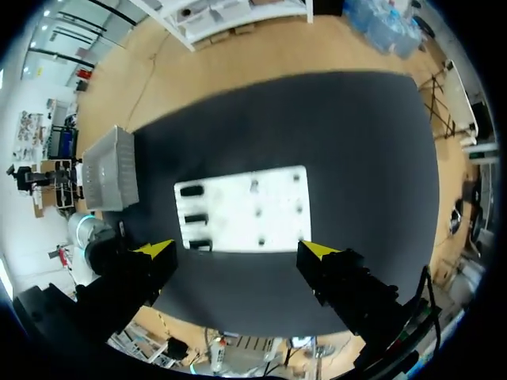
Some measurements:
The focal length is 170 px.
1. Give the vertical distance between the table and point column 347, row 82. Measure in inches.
Its height is 0.0 inches.
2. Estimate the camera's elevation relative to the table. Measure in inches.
The camera is at 12.8 inches.
